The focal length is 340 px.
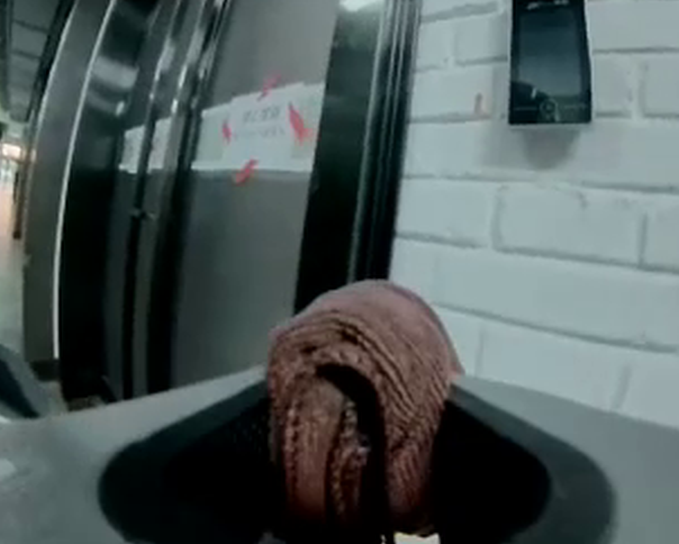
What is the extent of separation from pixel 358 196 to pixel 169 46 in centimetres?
120.7

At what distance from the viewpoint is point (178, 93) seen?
926 mm

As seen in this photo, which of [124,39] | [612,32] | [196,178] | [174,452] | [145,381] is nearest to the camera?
[174,452]

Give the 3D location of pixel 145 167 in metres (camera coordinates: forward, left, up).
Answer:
(1.108, 0.711, 0.352)

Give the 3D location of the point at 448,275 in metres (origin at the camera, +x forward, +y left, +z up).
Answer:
(0.328, -0.107, -0.005)

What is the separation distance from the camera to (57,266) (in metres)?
1.634

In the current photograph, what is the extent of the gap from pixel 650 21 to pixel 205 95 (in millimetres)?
1146

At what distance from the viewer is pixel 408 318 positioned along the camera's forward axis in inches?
3.53

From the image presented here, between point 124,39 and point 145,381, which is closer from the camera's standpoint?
point 145,381

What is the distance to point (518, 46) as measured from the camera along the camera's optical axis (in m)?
0.237

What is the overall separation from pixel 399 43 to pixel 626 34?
23.4 centimetres

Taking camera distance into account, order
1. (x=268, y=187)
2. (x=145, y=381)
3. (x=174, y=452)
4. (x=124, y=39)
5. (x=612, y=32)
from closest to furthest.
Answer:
(x=174, y=452) < (x=612, y=32) < (x=268, y=187) < (x=145, y=381) < (x=124, y=39)

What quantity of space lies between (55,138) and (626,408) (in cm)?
238.6

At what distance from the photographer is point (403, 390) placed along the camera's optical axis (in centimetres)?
8.2

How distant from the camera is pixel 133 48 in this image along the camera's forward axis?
151.6 centimetres

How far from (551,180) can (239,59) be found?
963mm

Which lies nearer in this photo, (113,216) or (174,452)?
(174,452)

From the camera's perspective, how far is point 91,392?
173.9cm

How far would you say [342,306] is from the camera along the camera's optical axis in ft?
0.289

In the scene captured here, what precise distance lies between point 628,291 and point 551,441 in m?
0.251

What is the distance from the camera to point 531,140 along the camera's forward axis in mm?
265

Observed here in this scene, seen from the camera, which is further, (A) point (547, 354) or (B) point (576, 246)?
(A) point (547, 354)

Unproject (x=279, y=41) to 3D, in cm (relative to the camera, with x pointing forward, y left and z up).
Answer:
(75.0, 16.6, 59.1)
